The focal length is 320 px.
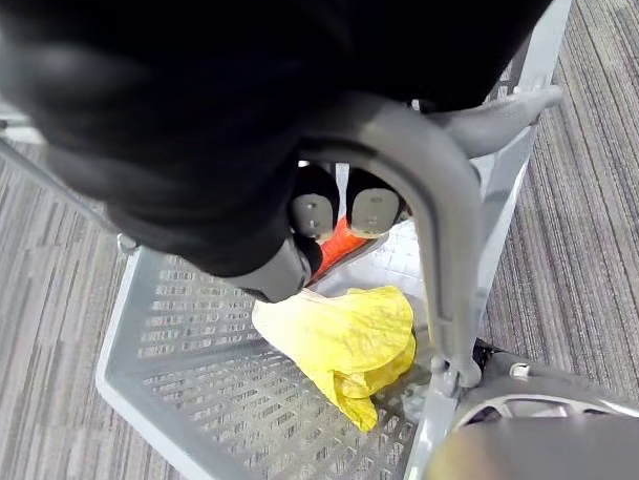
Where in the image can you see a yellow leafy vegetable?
(344, 345)

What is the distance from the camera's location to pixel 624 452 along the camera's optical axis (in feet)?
0.43

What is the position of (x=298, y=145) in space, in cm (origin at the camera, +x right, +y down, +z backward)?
(-0.4, -1.9, -6.6)

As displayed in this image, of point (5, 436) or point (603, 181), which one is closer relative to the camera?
point (603, 181)

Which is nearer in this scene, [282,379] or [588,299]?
[282,379]

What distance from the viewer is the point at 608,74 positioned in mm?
559

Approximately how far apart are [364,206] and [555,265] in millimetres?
551

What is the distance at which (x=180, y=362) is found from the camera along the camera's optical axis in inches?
12.26

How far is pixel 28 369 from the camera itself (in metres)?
0.84

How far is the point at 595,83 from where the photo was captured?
0.56 m

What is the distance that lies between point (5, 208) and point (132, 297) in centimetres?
131.1

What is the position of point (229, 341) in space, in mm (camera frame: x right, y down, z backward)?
(-105, 118, -361)

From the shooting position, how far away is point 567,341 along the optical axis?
47.8 centimetres

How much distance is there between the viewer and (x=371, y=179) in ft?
0.28

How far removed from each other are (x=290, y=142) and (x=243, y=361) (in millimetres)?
338

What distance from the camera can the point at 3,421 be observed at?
2.694 feet

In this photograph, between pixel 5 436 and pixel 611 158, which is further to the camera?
pixel 5 436

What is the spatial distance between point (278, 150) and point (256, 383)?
1.026 ft
